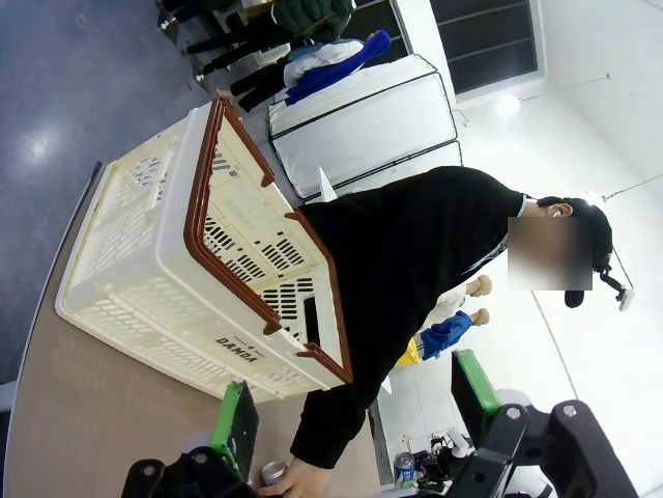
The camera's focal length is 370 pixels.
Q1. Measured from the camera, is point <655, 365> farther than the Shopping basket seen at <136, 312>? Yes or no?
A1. Yes.

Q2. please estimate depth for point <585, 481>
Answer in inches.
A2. About 3 in from the camera.

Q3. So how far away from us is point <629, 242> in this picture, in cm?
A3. It's roughly 310 cm from the lens.

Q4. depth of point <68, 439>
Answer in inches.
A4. 11 in.

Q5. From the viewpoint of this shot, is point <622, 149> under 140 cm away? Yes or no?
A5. No.

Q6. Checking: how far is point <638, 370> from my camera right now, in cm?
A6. Depth: 279 cm.

